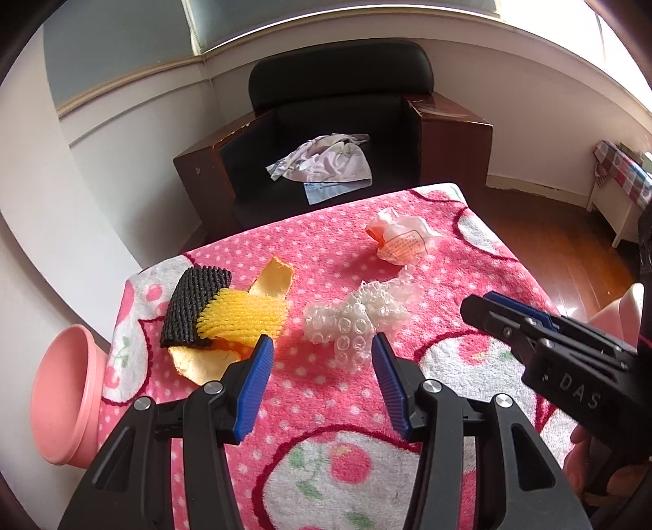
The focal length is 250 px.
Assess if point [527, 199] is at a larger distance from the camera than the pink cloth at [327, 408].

yes

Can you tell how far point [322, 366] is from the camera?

about 198 mm

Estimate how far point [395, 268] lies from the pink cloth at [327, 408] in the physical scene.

about 154 mm

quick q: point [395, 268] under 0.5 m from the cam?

yes

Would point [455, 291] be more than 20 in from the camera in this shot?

no

